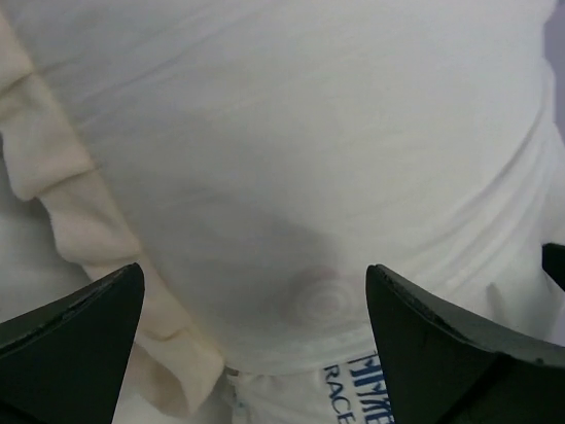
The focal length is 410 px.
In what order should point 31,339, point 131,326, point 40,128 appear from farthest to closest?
point 40,128, point 131,326, point 31,339

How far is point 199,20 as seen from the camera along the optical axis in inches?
6.48

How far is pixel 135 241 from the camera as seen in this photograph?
201 mm

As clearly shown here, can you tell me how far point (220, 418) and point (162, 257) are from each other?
0.220 meters

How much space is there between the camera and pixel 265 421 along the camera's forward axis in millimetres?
228

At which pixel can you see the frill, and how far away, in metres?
(56, 179), 0.186 metres

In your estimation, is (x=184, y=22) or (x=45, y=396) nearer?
(x=45, y=396)

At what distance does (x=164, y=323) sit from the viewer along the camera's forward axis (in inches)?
8.30

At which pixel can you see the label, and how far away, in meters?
(359, 418), 0.210 meters

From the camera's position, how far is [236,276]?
0.632 ft

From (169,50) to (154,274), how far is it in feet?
0.354

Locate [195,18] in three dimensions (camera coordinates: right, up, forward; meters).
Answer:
(-0.035, 0.078, 0.164)

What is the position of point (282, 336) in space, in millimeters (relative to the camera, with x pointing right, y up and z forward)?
(0, -60, 196)

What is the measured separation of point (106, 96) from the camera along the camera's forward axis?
0.174 m

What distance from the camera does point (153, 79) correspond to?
0.555 feet

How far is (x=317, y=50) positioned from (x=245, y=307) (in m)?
0.120

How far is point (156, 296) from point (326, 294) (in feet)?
0.293

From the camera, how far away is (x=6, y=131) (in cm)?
18.7
